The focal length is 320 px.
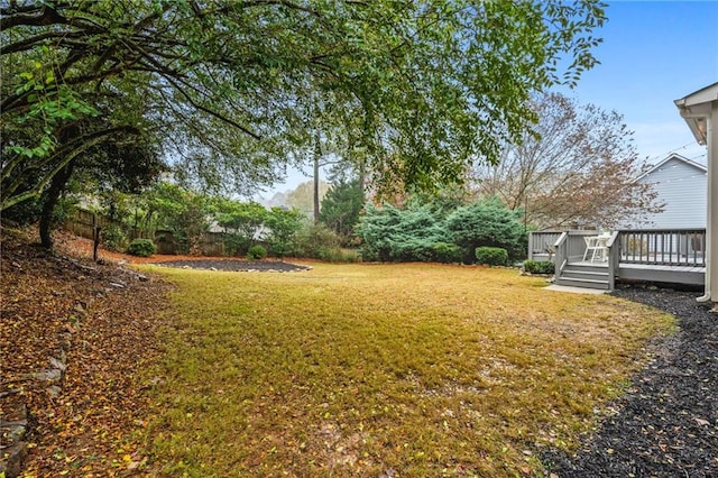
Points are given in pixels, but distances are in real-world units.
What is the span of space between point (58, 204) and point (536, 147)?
1471cm

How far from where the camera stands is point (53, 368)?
2.46 m

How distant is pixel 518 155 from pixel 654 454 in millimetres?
13098

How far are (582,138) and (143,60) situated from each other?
14208mm

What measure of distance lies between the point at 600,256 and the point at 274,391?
10.7 meters

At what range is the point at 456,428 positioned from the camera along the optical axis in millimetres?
2279

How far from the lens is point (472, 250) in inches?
511

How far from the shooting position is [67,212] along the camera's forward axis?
6.61 m

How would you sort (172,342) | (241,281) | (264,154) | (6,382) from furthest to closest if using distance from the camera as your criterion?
(241,281)
(264,154)
(172,342)
(6,382)

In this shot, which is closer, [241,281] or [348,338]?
[348,338]

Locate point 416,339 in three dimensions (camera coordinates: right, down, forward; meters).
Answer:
(0.69, 1.19, 3.83)

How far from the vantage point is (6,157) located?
14.6ft

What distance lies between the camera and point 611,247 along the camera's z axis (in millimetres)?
7320

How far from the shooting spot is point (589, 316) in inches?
198

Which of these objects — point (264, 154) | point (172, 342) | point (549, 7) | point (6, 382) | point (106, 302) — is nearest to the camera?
point (6, 382)

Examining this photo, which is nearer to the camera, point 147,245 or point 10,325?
point 10,325

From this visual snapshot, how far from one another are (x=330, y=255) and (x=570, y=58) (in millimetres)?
12072

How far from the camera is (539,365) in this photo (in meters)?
3.26

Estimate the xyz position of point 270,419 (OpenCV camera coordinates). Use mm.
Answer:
(-627, 1281, 2291)

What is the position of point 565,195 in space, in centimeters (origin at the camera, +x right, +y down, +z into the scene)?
(818, -171, 1272)

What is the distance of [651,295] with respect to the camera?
6.48 metres

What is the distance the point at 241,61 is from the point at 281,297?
3.89 meters

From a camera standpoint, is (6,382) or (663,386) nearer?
(6,382)
